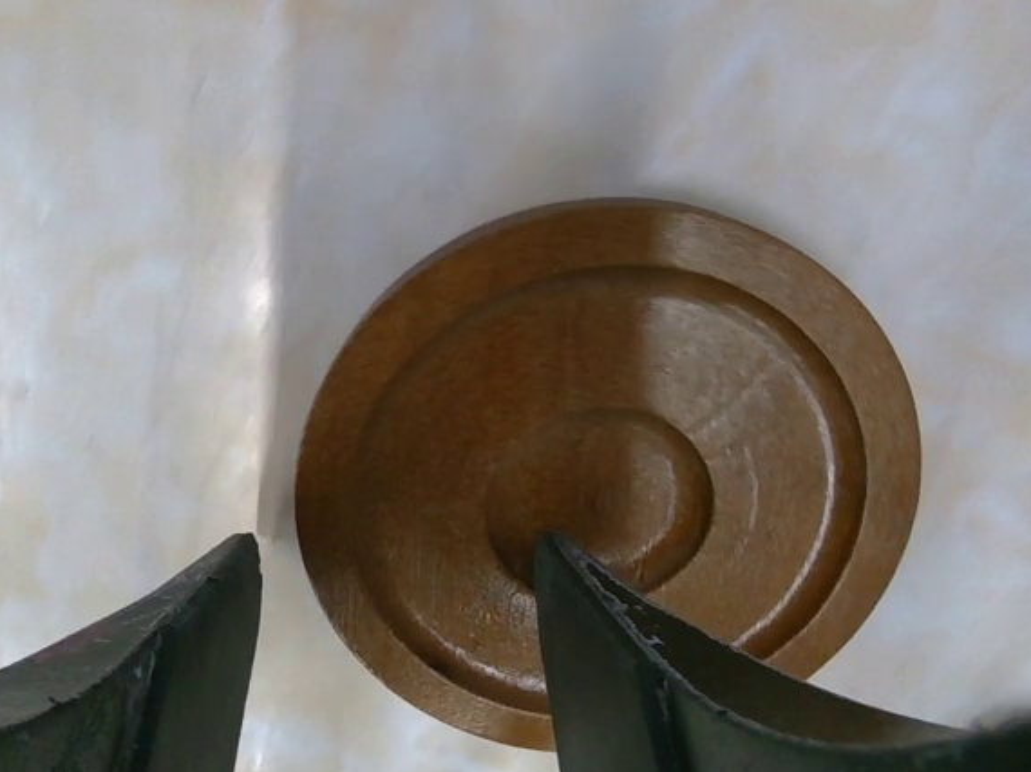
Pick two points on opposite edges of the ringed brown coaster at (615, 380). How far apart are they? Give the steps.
Actual size ≈ 11.2 cm
Edges: (300, 545), (905, 377)
Size in the image = √((905 - 300)² + (545 - 377)²) = 628 px
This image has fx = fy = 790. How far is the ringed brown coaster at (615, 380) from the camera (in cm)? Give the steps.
Distance from the camera = focal length × actual size / size in the image = 790 × 11.2 / 628 = 14.1 cm
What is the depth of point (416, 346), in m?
0.136
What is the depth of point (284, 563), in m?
0.160
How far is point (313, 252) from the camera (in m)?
0.134
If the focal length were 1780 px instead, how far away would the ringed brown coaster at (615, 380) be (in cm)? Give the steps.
Distance from the camera = focal length × actual size / size in the image = 1780 × 11.2 / 628 = 31.7 cm
